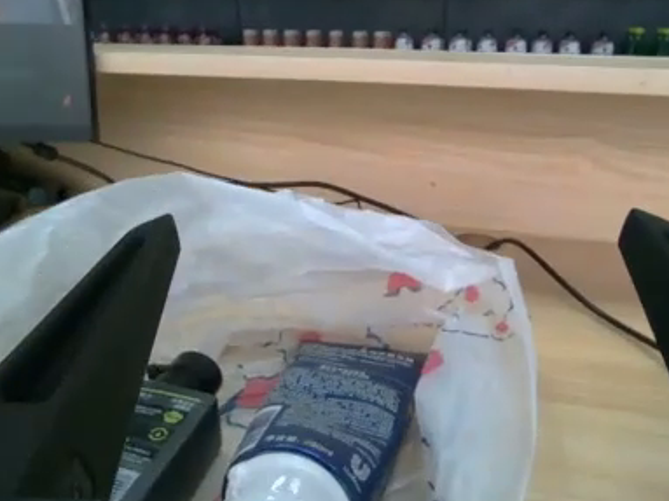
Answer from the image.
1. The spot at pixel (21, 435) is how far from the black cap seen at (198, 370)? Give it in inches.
Around 9.9in.
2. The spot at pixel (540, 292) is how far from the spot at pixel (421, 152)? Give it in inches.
Around 7.5in.
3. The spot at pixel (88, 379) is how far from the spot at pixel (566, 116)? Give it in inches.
Around 20.6in.
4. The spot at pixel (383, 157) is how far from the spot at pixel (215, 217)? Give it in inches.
Around 11.0in.
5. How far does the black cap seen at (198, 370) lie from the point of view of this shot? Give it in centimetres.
Around 31.6cm.
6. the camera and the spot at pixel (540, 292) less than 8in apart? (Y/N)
N.
